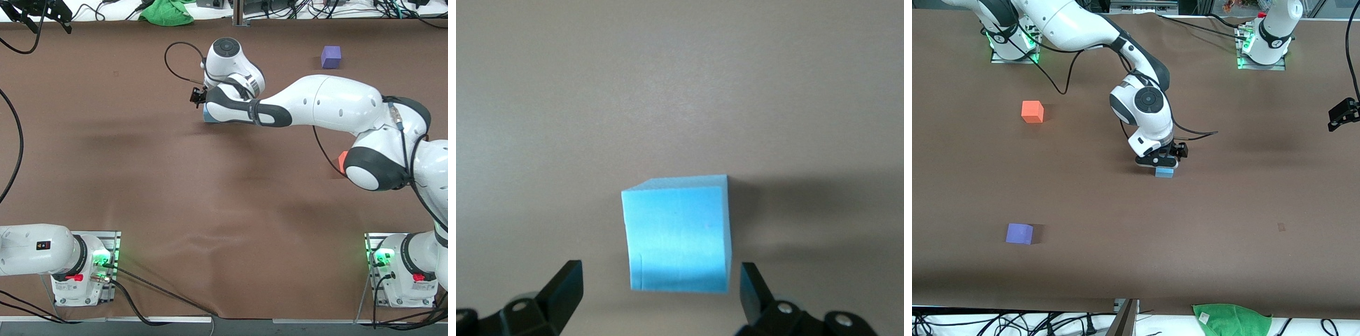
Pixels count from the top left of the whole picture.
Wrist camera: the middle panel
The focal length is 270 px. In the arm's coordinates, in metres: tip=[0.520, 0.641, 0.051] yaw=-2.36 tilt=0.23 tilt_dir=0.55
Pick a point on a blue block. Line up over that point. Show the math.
Blue block: pixel (677, 233)
Going straight down, the gripper lands at: (664, 267)
Error right in the picture ~ 0.012 m
Error up in the picture ~ 0.025 m
Picture right, in the arm's axes = (cos(yaw), sin(yaw)) = (cos(-2.36), sin(-2.36)) = (-0.710, -0.704)
Picture up, in the arm's axes = (-sin(yaw), cos(yaw)) = (0.704, -0.710)
Move = error right * picture right + error up * picture up = 0.012 * (-0.710, -0.704) + 0.025 * (0.704, -0.710) = (0.009, -0.026) m
New position = tip + move = (0.520, 0.641) + (0.009, -0.026) = (0.529, 0.615) m
Length of the move = sqrt(0.009**2 + (-0.026)**2) = 0.028 m
Already lined up (within 0.02 m)? 0.028 >= 0.02, so no
